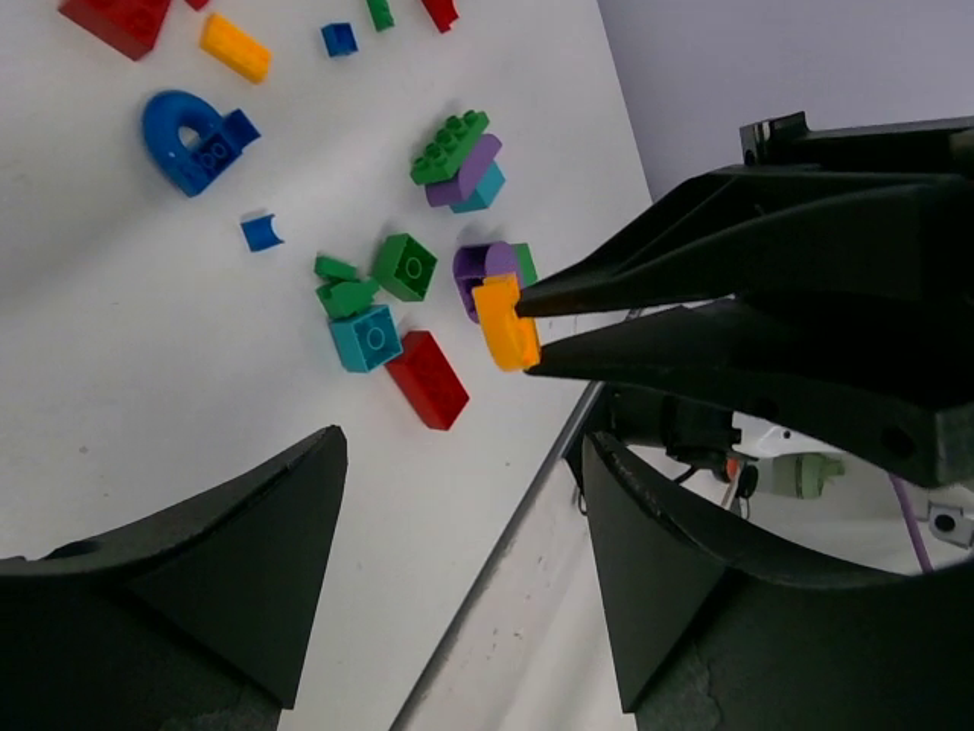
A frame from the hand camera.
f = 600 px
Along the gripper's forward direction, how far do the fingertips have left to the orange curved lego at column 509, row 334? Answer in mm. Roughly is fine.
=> Roughly 32 mm.
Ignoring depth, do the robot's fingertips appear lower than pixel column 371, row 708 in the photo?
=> No.
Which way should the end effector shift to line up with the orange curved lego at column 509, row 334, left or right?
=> That's right.
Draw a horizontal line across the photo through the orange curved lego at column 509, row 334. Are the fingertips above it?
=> No.
